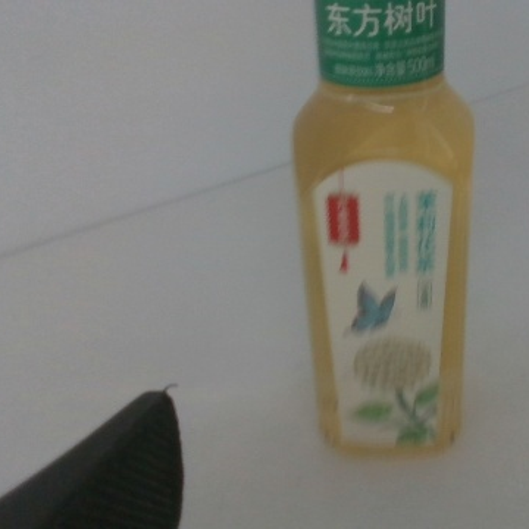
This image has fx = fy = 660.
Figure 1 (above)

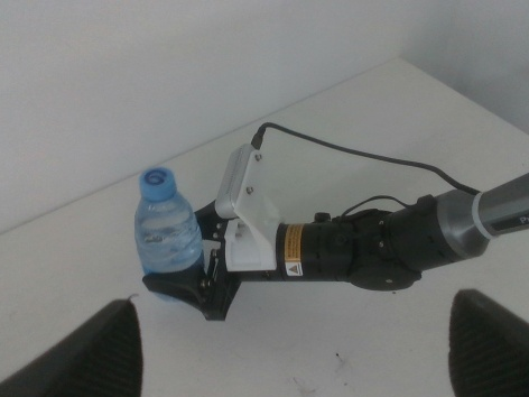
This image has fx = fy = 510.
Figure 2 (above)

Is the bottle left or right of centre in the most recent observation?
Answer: left
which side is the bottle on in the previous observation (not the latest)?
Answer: right
